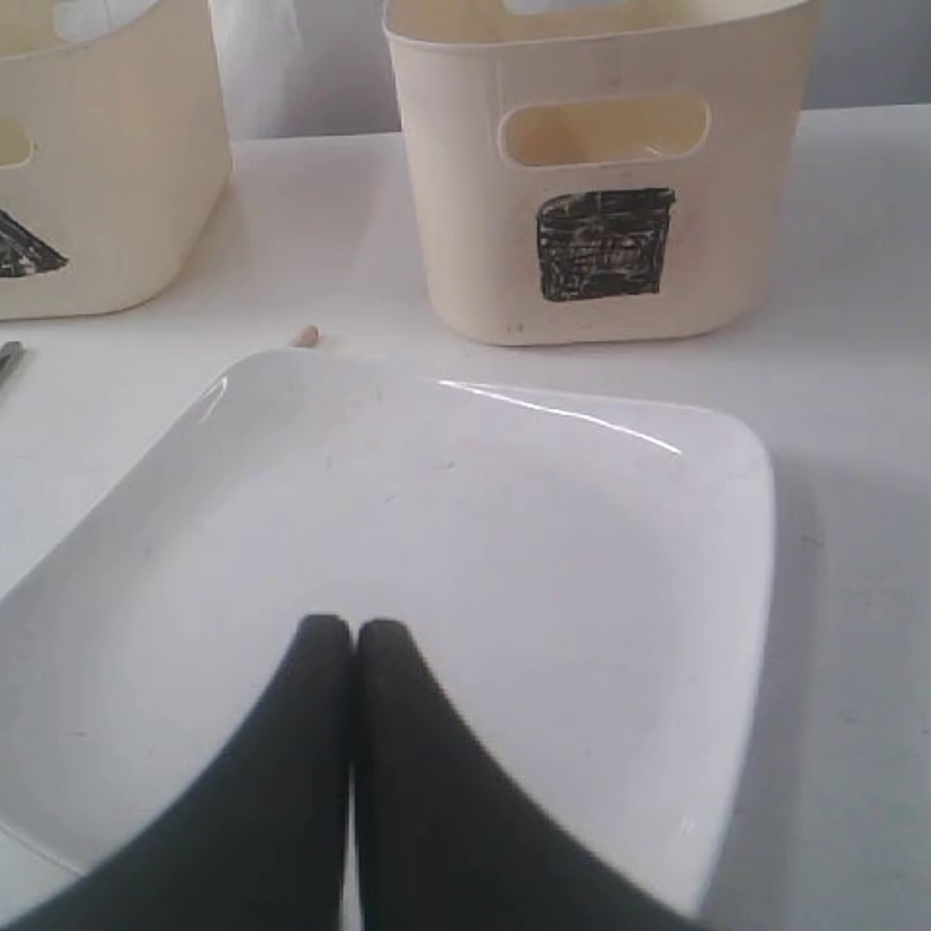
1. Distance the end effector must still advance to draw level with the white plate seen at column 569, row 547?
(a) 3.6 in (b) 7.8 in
(b) 7.8 in
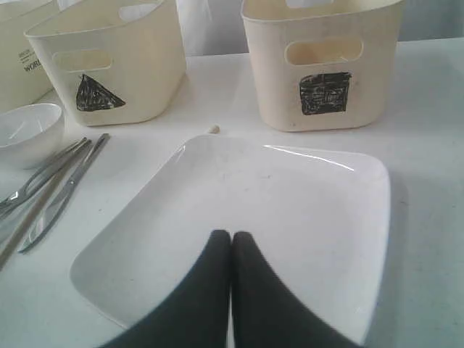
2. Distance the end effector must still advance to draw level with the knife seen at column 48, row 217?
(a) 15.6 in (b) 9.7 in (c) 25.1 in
(b) 9.7 in
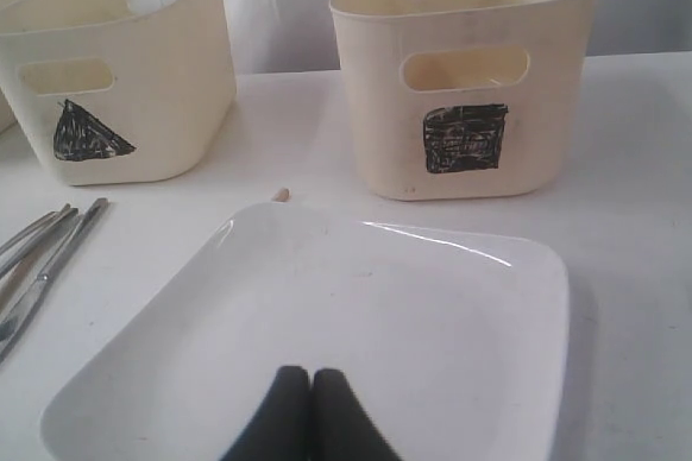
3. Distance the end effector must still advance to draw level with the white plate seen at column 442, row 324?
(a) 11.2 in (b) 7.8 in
(b) 7.8 in
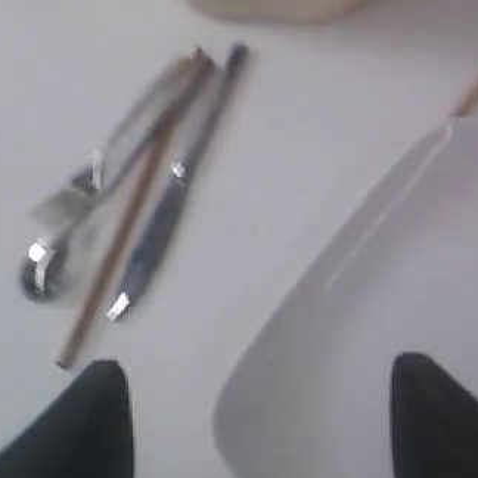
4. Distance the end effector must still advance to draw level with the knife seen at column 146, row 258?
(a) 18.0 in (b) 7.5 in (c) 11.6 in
(c) 11.6 in
